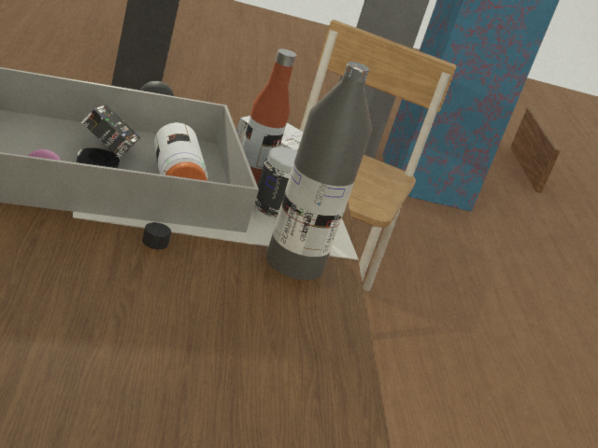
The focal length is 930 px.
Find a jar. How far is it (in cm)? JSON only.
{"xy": [179, 152], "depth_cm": 140.1}
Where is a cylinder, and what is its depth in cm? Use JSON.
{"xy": [156, 235], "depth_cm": 127.3}
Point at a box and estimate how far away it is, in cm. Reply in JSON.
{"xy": [110, 130], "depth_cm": 142.0}
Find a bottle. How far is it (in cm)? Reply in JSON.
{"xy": [321, 178], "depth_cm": 124.0}
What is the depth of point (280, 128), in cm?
147.6
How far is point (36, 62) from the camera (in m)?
4.17
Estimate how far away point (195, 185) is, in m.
1.33
